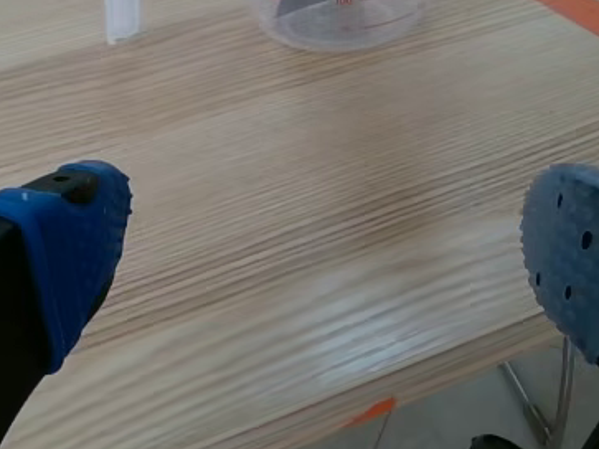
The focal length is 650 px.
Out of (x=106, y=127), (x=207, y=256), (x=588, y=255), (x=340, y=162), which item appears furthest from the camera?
(x=106, y=127)

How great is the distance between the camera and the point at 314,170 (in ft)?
0.687

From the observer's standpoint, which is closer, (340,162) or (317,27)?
(340,162)

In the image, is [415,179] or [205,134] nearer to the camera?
[415,179]

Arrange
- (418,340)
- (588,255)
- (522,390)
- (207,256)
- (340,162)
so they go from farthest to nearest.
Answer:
(522,390) → (340,162) → (207,256) → (418,340) → (588,255)

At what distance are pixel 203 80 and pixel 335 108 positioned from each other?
0.189 ft

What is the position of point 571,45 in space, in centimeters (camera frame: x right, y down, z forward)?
(10.5, -6.9, 25.3)

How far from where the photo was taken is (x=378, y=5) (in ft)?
0.783

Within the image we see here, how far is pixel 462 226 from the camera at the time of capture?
0.187 m

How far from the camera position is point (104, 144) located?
229mm

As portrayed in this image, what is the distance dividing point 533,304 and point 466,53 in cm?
12.5

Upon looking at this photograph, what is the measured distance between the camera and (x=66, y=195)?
107 mm

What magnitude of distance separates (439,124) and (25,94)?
16.4cm

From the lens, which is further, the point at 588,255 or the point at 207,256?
the point at 207,256

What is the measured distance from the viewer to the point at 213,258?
0.185 metres

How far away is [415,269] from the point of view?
0.580 ft

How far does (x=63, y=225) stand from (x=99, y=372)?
0.221 ft

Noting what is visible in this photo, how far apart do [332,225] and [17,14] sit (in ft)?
0.731

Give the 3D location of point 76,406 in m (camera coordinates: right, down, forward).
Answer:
(-0.053, 0.043, 0.152)

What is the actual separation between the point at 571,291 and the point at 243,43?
19.5 cm

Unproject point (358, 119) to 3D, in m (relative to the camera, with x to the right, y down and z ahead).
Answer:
(0.021, -0.037, 0.228)

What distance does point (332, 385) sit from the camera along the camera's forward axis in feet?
0.502

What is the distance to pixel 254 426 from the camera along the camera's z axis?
147mm
